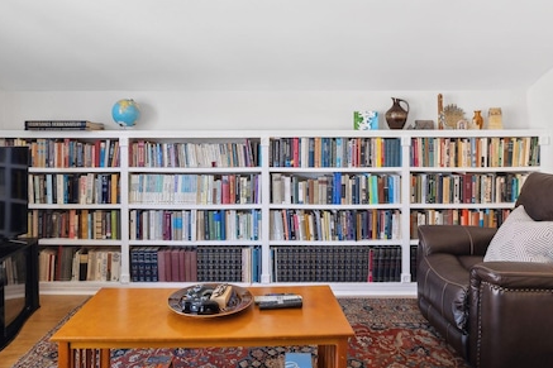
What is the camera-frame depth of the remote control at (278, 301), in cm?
182.1
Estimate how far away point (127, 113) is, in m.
3.215
